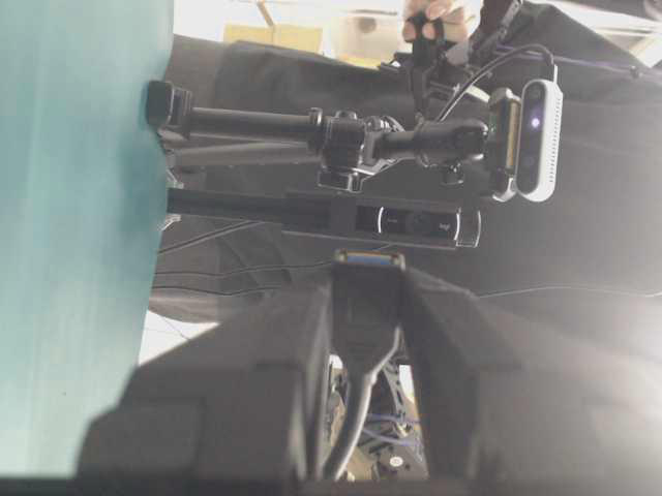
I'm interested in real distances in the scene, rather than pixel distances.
(1) Distance between pixel (342,154) and pixel (87,186) please
Solution: 21.3 centimetres
(2) Which is the more distant of pixel (366,152) and pixel (273,244)?
Solution: Pixel (273,244)
(3) What's the 3D distance pixel (72,281) to pixel (366,152)?
Solution: 26.5 centimetres
(4) Determine whether pixel (139,141) is located at a distance greater than 100 centimetres from the camera.
Solution: No
(5) How far away does pixel (72,281) sit from the point where this was shot?
Solution: 41.5 centimetres
(6) Work out how far pixel (540,161) is from the camera's viewpoint.
Solution: 47.3 centimetres
